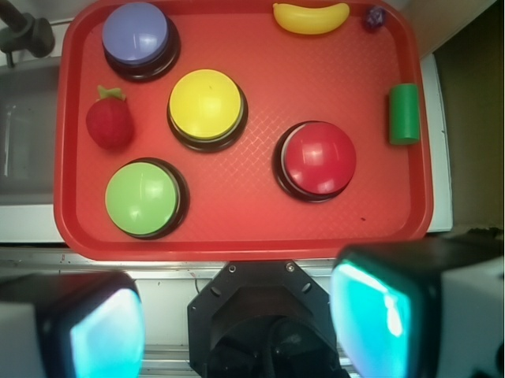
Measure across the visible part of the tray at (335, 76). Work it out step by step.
Physical span ≈ 40.3 cm
Opposite edges: (57, 130), (426, 130)
Span in pixels = 426 - 57 = 369 px
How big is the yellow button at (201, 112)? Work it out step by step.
Physical span ≈ 6.9 cm
Opposite edges: (192, 136), (218, 72)
Span in pixels = √((218 - 192)² + (136 - 72)²) = 69 px
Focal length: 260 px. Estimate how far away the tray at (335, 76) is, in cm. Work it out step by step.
Distance from the camera = focal length · physical span / span in pixels = 260 · 40.3 / 369 = 28.4 cm
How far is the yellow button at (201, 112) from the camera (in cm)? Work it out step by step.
Distance from the camera = focal length · physical span / span in pixels = 260 · 6.9 / 69 = 26.0 cm
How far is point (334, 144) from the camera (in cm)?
25.2
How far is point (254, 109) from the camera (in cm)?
28.8
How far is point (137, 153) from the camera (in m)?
0.283
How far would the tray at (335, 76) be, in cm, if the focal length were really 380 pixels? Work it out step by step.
Distance from the camera = focal length · physical span / span in pixels = 380 · 40.3 / 369 = 41.5 cm
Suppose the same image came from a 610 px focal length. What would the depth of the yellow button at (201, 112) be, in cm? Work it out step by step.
Distance from the camera = focal length · physical span / span in pixels = 610 · 6.9 / 69 = 61.0 cm
